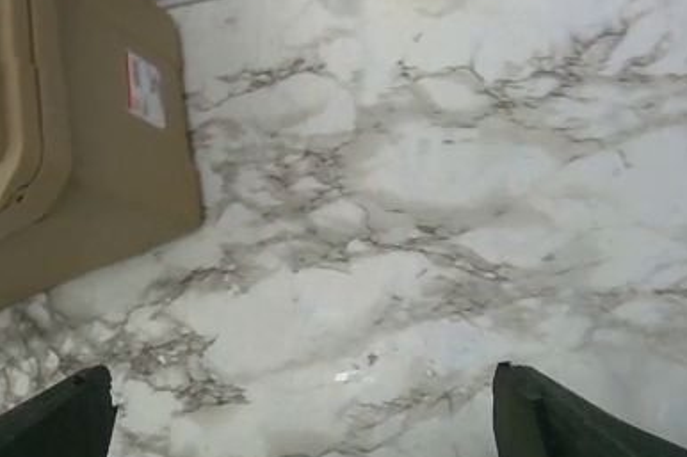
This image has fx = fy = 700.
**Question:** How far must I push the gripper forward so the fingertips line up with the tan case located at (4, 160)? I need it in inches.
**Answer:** Approximately 8.7 in.

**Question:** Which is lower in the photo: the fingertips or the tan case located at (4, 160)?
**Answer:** The fingertips.

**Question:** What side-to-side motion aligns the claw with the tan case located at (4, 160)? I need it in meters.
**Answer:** Left 0.174 m.

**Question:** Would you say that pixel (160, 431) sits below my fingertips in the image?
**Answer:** Yes.

